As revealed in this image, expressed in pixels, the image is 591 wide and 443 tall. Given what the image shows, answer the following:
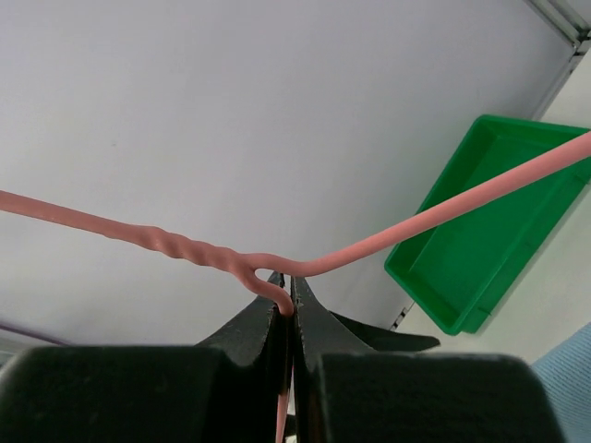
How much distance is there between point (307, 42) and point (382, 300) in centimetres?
57.0

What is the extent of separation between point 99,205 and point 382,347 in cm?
51.7

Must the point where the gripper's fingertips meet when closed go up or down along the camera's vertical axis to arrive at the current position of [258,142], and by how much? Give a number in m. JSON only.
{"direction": "up", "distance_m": 0.165}

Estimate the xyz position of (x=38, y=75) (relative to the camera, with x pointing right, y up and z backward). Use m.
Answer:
(-0.379, 0.220, -0.527)

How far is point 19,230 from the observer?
0.603m

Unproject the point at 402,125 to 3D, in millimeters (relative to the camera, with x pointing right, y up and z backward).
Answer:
(204, 189, -690)

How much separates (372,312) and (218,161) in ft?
1.636

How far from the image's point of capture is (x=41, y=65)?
0.522 meters

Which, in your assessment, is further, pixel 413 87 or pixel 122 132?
pixel 413 87

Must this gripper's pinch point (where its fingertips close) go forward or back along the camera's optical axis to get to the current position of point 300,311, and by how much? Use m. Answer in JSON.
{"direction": "back", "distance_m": 0.051}

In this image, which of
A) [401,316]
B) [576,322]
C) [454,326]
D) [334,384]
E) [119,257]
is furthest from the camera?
[401,316]

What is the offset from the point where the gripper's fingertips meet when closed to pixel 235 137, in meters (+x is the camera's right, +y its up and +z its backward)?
(-0.099, 0.171, -0.478)

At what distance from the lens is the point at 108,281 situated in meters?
0.674

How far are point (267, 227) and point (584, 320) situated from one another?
0.511 m

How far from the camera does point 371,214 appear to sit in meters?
0.749

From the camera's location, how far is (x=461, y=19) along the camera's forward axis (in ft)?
2.090

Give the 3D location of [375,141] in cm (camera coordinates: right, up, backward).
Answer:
(15.2, 15.8, -69.0)

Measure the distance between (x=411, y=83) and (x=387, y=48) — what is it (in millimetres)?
79

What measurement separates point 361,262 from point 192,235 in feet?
1.181

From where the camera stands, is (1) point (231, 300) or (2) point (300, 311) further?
(1) point (231, 300)

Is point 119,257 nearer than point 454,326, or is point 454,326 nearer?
point 454,326

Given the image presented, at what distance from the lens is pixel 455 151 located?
2.405 ft

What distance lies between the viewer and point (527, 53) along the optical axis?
0.691 m

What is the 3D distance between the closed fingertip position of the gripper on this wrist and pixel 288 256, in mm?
594

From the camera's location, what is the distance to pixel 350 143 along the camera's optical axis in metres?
0.679

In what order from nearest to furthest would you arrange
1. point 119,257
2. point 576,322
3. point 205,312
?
point 576,322 → point 119,257 → point 205,312

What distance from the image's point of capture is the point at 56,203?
0.600 meters
